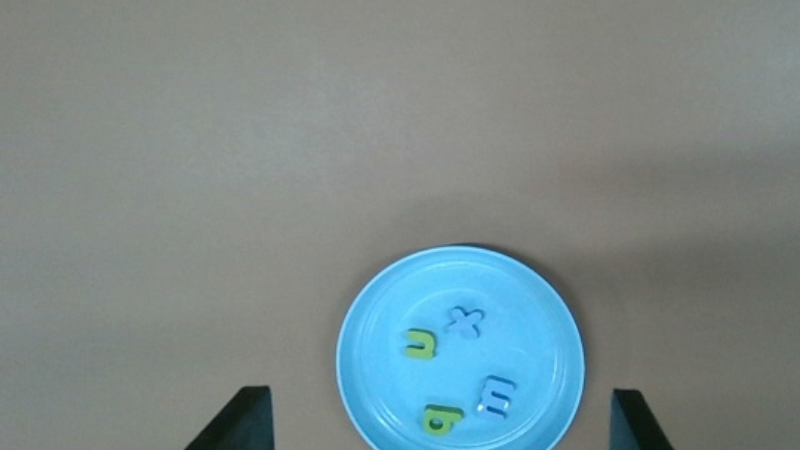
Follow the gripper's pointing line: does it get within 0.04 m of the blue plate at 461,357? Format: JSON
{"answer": false}

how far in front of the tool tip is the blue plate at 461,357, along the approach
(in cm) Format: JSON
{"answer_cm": 30.8}

